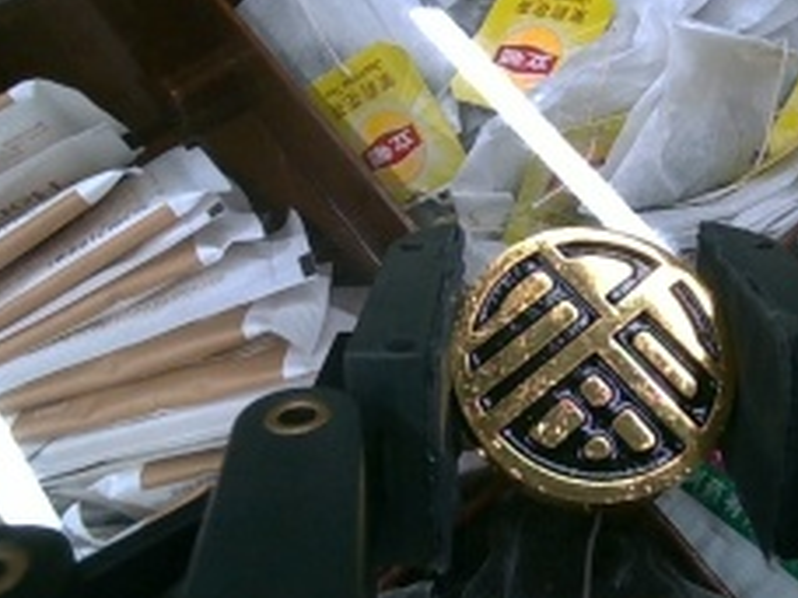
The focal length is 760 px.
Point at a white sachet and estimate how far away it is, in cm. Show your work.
Pixel: (694, 131)
Edges: (657, 204), (744, 40)
Apparent size = sqrt((744 - 657)**2 + (204 - 40)**2) = 186 px
Actual size ~ 3.5 cm
Distance = focal length * actual size / apparent size = 760 * 3.5 / 186 = 14.3 cm
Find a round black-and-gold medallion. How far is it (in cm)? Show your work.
Pixel: (593, 382)
Edges: (591, 229), (591, 501)
Apparent size = 501 - 229 = 272 px
Actual size ~ 3.1 cm
Distance = focal length * actual size / apparent size = 760 * 3.1 / 272 = 8.7 cm
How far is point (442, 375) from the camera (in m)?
0.080
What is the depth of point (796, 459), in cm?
7.3
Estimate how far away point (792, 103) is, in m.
0.167
